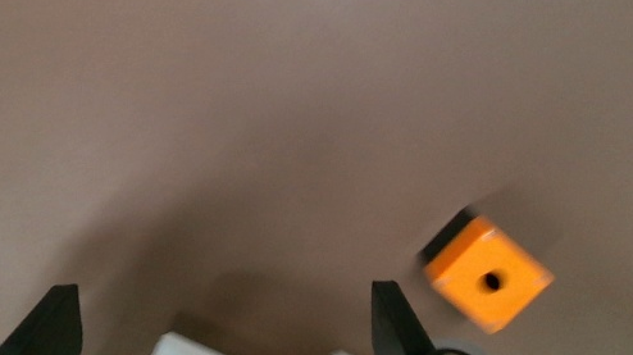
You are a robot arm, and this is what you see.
What forward advance puts the fingertips level with the orange box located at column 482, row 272? Roughly is fine. Reply in plain English.

0.28 m ahead.

Tell me if the orange box is further right than the fingers. (Y/N)

Y

